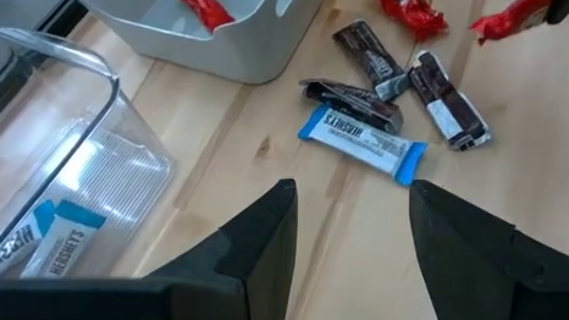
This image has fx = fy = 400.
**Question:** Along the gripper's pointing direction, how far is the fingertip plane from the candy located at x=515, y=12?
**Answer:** 16.0 cm

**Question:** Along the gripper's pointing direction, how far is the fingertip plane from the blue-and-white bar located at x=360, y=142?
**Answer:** 17.0 cm

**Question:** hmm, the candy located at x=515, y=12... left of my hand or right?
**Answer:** Right

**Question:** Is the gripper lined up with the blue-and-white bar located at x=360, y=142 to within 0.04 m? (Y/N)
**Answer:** N

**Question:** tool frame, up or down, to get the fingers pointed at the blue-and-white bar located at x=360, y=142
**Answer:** Down

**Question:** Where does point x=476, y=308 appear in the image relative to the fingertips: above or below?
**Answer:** Below

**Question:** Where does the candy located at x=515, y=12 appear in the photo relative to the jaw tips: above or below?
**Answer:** Above

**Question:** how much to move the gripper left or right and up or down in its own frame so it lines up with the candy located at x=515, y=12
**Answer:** Right by 11.3 cm, then up by 3.8 cm

